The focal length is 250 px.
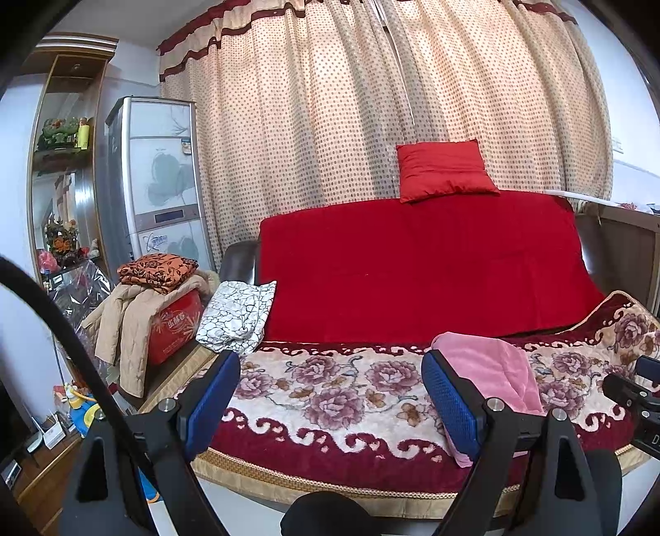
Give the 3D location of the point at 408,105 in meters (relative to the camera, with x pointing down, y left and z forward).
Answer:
(-0.852, -0.385, 0.946)

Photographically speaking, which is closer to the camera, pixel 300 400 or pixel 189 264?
pixel 300 400

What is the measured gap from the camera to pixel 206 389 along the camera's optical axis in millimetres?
83

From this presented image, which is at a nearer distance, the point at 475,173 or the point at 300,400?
the point at 300,400

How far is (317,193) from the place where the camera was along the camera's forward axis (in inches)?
45.75

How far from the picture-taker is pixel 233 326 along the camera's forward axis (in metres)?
0.805

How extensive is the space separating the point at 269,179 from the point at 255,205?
0.522 ft

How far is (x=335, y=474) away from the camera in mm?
358

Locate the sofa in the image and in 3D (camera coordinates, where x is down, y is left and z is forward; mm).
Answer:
[351, 396], at (251, -51, 523)

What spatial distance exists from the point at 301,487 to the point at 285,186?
3.977 ft

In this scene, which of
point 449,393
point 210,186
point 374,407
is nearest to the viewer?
point 449,393

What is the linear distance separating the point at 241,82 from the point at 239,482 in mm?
1685

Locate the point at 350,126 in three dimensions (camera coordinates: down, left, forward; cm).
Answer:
(-73.1, -10.2, 101.2)

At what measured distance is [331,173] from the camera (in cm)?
110.9

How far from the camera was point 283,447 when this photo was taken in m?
0.420

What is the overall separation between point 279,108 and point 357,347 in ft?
3.841

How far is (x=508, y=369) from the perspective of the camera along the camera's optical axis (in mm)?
375

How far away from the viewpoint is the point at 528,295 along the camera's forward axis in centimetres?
63.4
